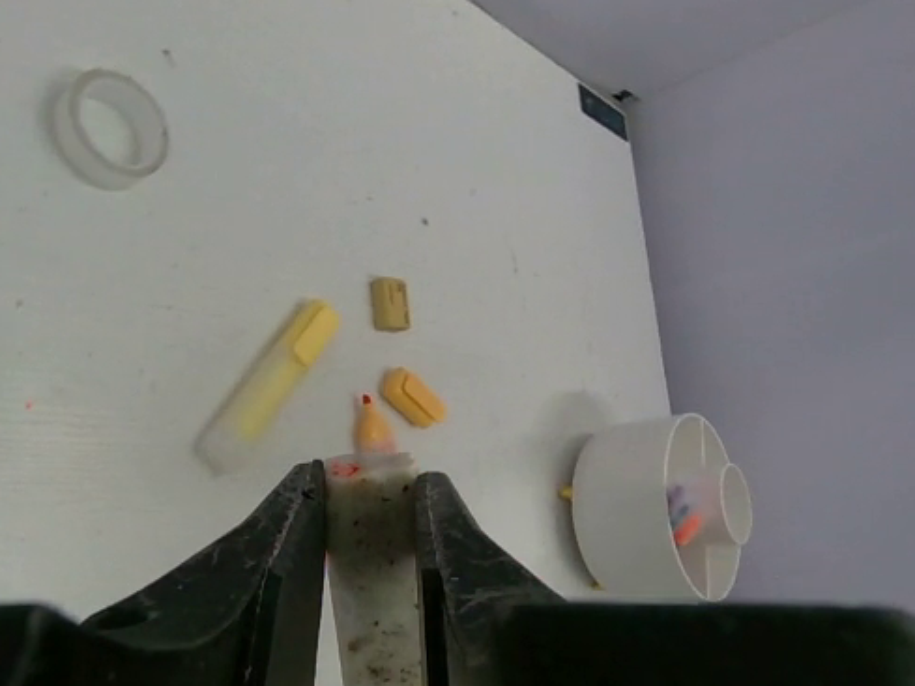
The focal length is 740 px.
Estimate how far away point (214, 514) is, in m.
0.364
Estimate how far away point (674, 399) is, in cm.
85.1
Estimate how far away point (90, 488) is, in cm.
32.1
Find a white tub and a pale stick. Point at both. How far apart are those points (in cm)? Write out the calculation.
White tub: at (622, 511), depth ≈ 54.9 cm
Pale stick: at (373, 595), depth ≈ 14.7 cm
Gap in the image plane ≈ 17.7 cm
Depth gap = 54.9 - 14.7 = 40.2 cm
Total distance = sqrt(gap in the image plane^2 + depth gap^2) = sqrt(17.7^2 + 40.2^2) = 43.9 cm
